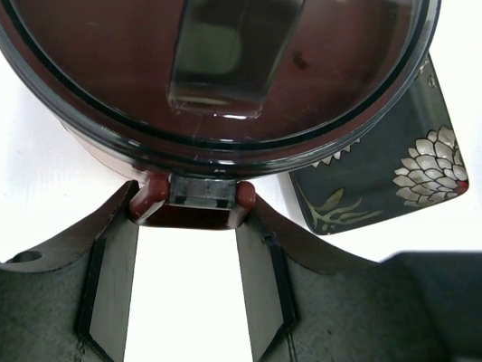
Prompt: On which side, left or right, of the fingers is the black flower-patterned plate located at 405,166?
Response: right

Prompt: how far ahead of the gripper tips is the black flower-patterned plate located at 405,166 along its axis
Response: roughly 14.3 cm

